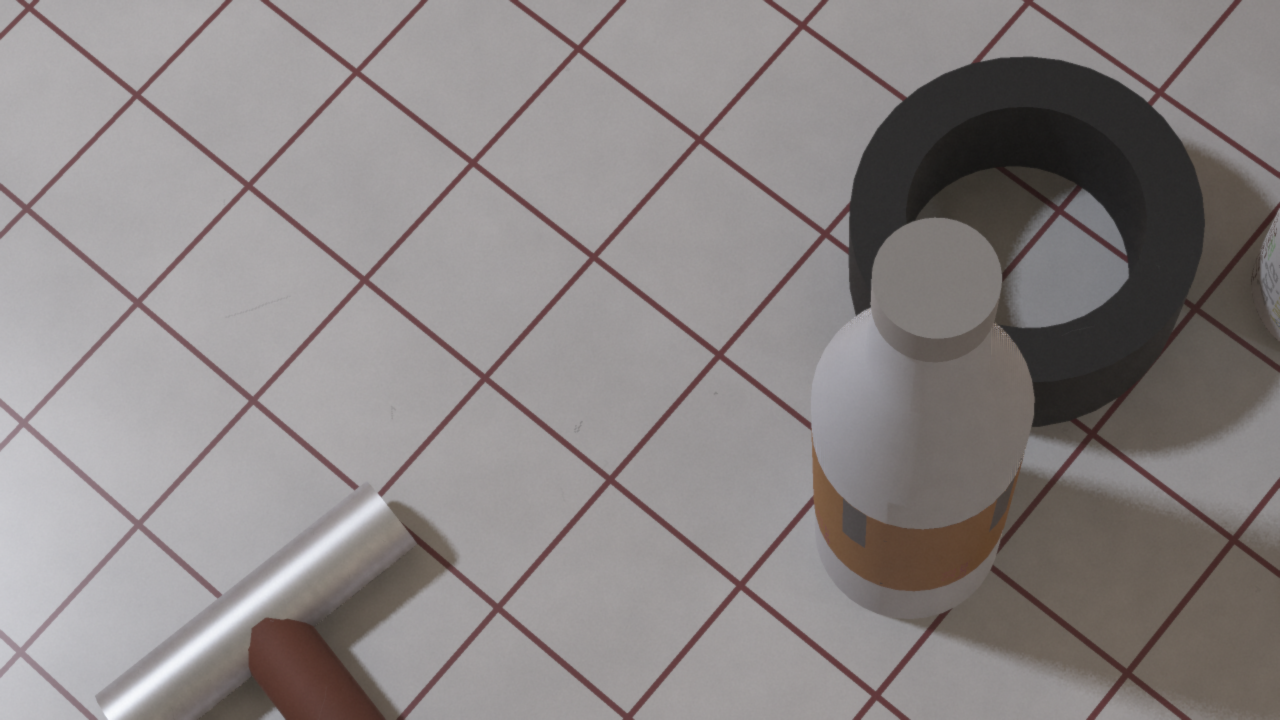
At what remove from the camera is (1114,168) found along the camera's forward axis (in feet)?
2.458

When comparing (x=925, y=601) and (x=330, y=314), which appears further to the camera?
(x=330, y=314)

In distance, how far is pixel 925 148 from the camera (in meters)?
0.740

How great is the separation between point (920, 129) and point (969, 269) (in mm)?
218

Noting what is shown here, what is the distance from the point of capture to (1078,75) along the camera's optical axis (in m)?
0.744

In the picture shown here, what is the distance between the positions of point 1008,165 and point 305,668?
0.291m

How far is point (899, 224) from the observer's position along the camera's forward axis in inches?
28.84

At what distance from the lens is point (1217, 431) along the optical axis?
2.466 feet

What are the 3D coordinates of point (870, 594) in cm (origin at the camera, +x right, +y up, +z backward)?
(7.2, -7.4, -72.0)

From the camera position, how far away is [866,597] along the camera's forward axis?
727mm

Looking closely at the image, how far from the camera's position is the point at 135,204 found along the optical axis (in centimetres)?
80.9

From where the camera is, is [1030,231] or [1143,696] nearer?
[1143,696]

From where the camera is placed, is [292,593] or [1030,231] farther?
[1030,231]

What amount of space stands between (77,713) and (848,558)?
0.260 metres

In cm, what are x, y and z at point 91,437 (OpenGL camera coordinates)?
(-18.7, -2.6, -78.3)

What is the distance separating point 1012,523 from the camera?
747mm

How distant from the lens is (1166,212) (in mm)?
727

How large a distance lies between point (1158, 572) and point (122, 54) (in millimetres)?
407

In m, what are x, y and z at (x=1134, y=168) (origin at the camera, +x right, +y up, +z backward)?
(0.158, 0.061, -0.732)

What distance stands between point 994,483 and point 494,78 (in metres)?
0.284

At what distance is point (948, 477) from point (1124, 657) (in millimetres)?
163
